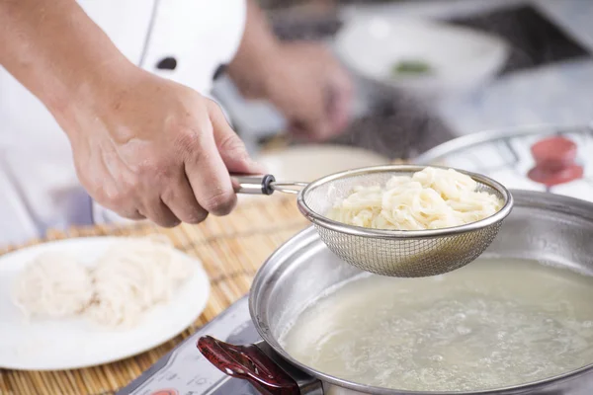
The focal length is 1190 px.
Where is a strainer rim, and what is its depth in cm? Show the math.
Location: (403, 234)
Edges: (296, 202), (512, 206)
Apparent span = sqrt((512 - 296)**2 + (206 - 202)**2) = 216 px
True span ~ 13.3 cm
Depth = focal length * true span / apparent span = 1190 * 13.3 / 216 = 73.3 cm
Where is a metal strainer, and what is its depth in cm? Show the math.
Location: (388, 242)
Edges: (238, 191), (487, 246)
Apparent span = sqrt((487 - 238)**2 + (246 - 191)**2) = 255 px
True span ~ 16.1 cm
Depth = focal length * true span / apparent span = 1190 * 16.1 / 255 = 75.1 cm
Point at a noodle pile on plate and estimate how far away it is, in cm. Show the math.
Location: (104, 283)
Edges: (13, 297), (191, 270)
Apparent span = sqrt((191 - 13)**2 + (297 - 270)**2) = 180 px
True span ~ 13.4 cm
Depth = focal length * true span / apparent span = 1190 * 13.4 / 180 = 88.6 cm
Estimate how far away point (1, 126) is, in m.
1.018
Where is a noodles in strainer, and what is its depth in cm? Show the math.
Location: (418, 202)
Edges: (327, 214), (497, 197)
Apparent span = sqrt((497 - 327)**2 + (214 - 197)**2) = 171 px
True span ~ 10.9 cm
Depth = focal length * true span / apparent span = 1190 * 10.9 / 171 = 75.9 cm
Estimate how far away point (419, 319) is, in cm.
77.6
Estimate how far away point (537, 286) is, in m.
0.806
